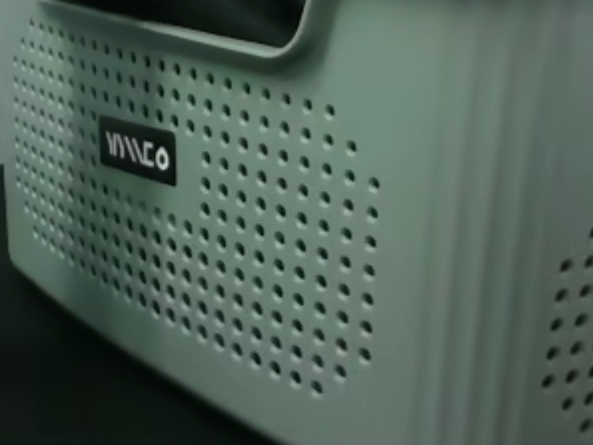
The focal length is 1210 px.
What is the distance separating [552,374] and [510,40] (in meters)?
0.120

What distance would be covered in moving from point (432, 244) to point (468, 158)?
33mm

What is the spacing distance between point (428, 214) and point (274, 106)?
70mm

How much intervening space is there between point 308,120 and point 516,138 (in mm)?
75

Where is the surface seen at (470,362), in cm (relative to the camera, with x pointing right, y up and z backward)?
(5.6, -4.5, -40.8)

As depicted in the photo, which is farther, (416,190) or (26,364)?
(26,364)

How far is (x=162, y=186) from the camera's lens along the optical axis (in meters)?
0.490

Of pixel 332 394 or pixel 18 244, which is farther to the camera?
pixel 18 244

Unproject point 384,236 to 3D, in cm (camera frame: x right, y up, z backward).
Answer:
(2.9, -0.5, -40.8)

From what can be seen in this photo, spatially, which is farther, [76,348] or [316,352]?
[76,348]

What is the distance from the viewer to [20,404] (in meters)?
0.499

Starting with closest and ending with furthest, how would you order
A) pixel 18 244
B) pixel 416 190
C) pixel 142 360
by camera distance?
pixel 416 190 < pixel 142 360 < pixel 18 244

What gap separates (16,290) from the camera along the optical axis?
2.037 ft

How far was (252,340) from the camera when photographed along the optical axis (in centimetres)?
46.7

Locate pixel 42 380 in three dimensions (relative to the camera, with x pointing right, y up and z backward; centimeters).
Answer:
(-11.0, -6.9, -52.4)

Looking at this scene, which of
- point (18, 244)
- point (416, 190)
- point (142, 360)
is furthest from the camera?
point (18, 244)

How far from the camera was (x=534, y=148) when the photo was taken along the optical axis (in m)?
0.380

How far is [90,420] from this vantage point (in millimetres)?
492

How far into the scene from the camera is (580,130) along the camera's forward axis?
15.15 inches

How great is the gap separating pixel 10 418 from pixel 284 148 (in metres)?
0.164

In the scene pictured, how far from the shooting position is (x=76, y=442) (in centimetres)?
47.5

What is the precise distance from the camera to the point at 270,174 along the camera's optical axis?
1.437 feet
